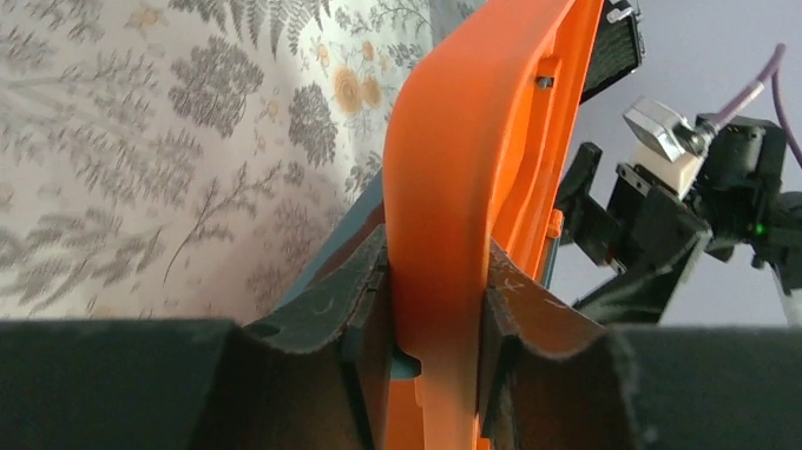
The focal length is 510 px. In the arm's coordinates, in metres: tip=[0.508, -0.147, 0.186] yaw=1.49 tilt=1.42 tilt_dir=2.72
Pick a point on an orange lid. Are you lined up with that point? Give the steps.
Orange lid: at (484, 113)
Going straight down, the gripper lands at: (71, 267)
Error right in the image ~ -0.052 m (as if seen from straight overhead; perspective puts the point's pixel right of the landing spot)
Error up in the image ~ 0.010 m
Image right, in the arm's axes = (cos(yaw), sin(yaw)) = (cos(1.49), sin(1.49)) = (0.081, 0.997)
Image up, in the arm's axes = (-sin(yaw), cos(yaw)) = (-0.997, 0.081)
Move = error right * image right + error up * image up = -0.052 * (0.081, 0.997) + 0.010 * (-0.997, 0.081) = (-0.014, -0.051) m
Goal = tip + move = (0.508, -0.147) + (-0.014, -0.051) = (0.494, -0.198) m
Distance to move = sqrt((-0.014)**2 + (-0.051)**2) = 0.053 m
Lined up (within 0.02 m)? 0.053 >= 0.02, so no
